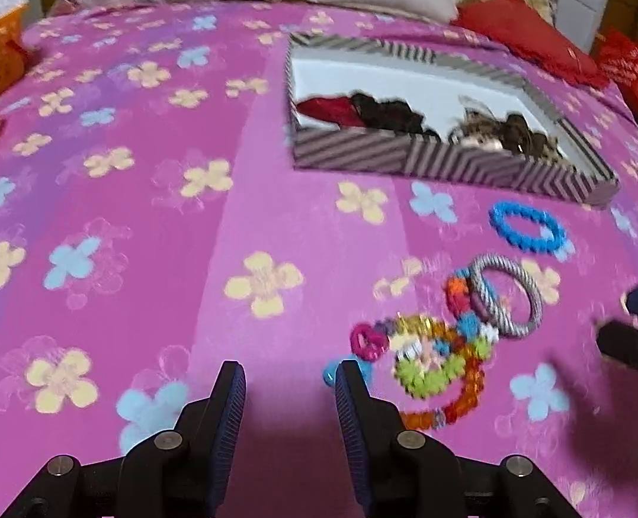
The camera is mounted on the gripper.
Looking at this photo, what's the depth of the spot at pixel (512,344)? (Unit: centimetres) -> 18.3
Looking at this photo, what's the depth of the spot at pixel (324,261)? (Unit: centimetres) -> 20.4
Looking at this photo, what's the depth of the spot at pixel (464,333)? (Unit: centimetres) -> 17.7
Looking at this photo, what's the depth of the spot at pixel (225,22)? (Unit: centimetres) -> 49.0
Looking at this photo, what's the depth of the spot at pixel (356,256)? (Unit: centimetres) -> 20.9
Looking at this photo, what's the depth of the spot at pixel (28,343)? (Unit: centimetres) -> 14.6
